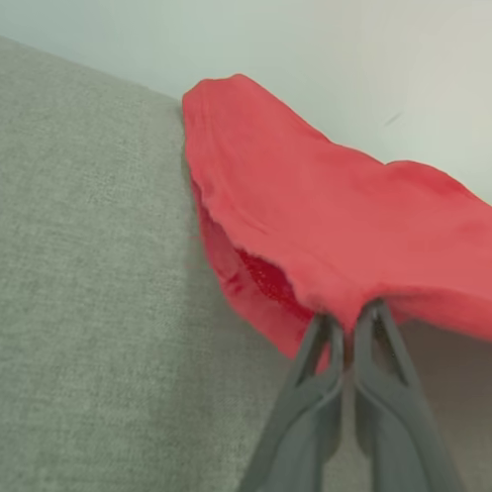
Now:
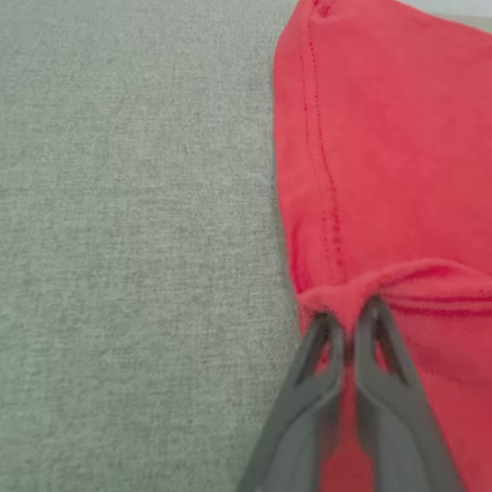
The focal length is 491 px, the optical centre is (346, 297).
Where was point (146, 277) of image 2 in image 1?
[41, 287]
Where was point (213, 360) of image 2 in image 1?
[83, 359]
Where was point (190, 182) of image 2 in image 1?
[95, 226]
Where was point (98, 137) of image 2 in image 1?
[23, 174]
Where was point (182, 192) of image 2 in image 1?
[86, 232]
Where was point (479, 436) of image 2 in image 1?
hidden
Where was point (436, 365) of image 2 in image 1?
[258, 396]
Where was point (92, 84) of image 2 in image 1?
[27, 131]
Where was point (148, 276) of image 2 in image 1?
[42, 287]
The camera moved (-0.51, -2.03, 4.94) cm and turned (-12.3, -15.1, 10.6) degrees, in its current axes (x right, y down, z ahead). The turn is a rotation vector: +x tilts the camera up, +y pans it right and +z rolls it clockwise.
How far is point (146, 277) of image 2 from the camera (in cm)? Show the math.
In image 1: (41, 287)
Lens distortion: small
With the camera's turn undone = (41, 287) rotated by (12.3, 15.1, -10.6) degrees = (189, 227)
Parallax in y = 227 − 277 = -50 px
Pixels from centre = 227 − 297 = -70 px
Depth = (focal length × move down − pixels from centre × move ahead) ÷ parallax = (491 × (-2.03) − (-70) × 4.94) ÷ (-50) = (-996.73 − (-345.8)) ÷ (-50) = -650.93 ÷ (-50) = 13.0 cm
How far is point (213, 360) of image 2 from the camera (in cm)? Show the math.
In image 1: (83, 359)
Lens distortion: small
With the camera's turn undone = (83, 359) rotated by (12.3, 15.1, -10.6) degrees = (238, 284)
Parallax in y = 284 − 360 = -76 px
Pixels from centre = 284 − 297 = -13 px
Depth = (focal length × move down − pixels from centre × move ahead) ÷ parallax = (491 × (-2.03) − (-13) × 4.94) ÷ (-76) = (-996.73 − (-64.22)) ÷ (-76) = -932.51 ÷ (-76) = 12.3 cm
